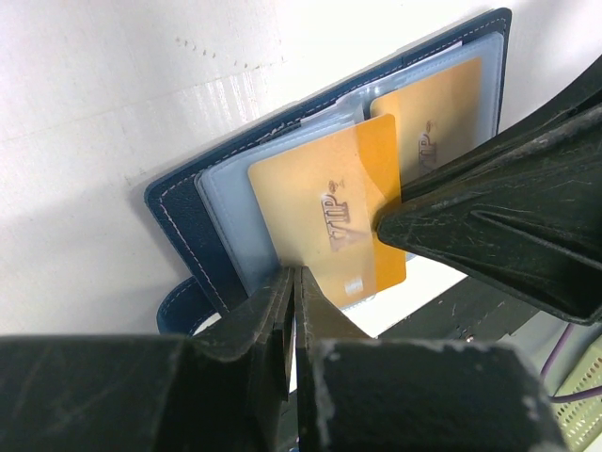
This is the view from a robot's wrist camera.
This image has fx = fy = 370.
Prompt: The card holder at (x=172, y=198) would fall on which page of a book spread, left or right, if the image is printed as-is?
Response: left

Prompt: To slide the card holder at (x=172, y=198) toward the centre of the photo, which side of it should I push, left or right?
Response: left

